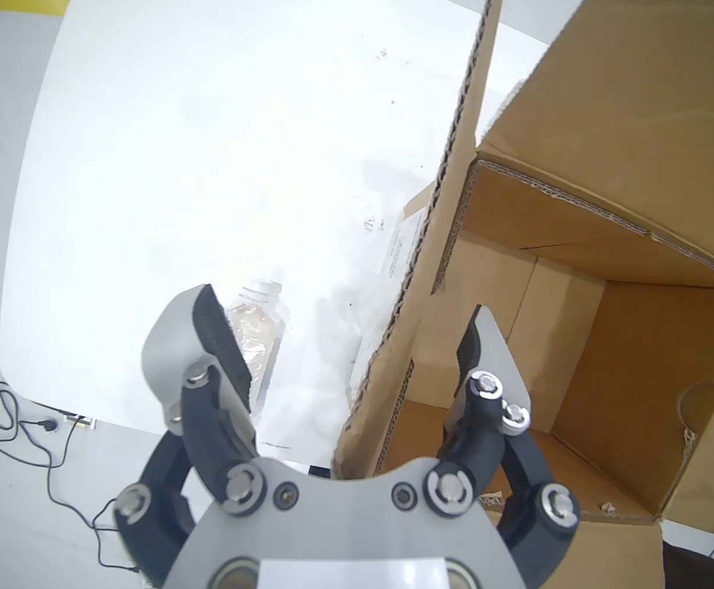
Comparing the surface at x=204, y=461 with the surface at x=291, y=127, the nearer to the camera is the surface at x=204, y=461.
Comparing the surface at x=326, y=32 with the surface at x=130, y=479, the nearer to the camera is the surface at x=326, y=32.
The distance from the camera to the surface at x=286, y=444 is 0.344 meters.
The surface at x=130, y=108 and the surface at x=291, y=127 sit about 0.178 meters from each other.
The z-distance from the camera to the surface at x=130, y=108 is 0.280 meters.
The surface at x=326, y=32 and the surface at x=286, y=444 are 0.488 meters apart.
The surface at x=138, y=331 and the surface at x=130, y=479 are 1.016 meters apart.
